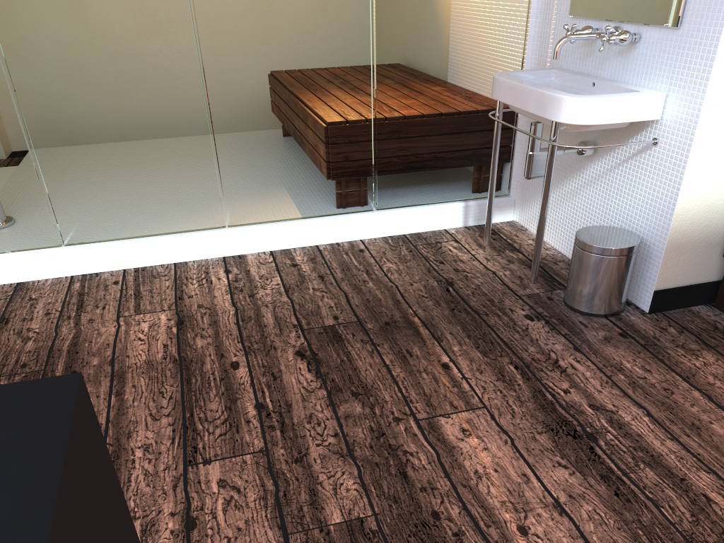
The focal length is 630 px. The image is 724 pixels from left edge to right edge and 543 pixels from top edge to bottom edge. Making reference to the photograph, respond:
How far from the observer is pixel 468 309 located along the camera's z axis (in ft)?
7.67

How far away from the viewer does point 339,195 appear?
2844mm

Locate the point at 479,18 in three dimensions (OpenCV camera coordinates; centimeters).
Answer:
(49, -117, 263)

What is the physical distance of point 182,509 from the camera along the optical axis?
1517 mm

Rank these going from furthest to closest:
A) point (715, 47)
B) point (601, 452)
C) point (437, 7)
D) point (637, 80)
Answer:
point (437, 7), point (637, 80), point (715, 47), point (601, 452)

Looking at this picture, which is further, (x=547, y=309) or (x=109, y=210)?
(x=109, y=210)

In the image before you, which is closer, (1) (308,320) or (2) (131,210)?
(1) (308,320)

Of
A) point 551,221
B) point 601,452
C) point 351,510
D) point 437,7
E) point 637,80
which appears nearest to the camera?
point 351,510

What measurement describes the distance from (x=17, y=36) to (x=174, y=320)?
3.75 ft

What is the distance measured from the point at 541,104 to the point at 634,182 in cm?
45

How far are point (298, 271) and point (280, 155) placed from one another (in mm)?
502

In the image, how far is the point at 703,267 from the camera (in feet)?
7.35

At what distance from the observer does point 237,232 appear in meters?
2.77

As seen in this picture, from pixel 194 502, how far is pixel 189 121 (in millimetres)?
1577

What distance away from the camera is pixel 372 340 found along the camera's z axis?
7.09 ft

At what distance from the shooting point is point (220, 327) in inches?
88.9

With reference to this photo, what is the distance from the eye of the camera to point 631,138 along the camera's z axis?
2.22 metres

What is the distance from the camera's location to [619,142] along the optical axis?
2.29 m

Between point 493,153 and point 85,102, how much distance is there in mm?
1602

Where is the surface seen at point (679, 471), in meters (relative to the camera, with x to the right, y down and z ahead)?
(0.80, 0.44, 1.58)

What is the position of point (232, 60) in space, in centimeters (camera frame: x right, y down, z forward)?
(-51, -92, 245)

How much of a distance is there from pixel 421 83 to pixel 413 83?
3 centimetres

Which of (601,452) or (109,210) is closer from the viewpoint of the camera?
(601,452)
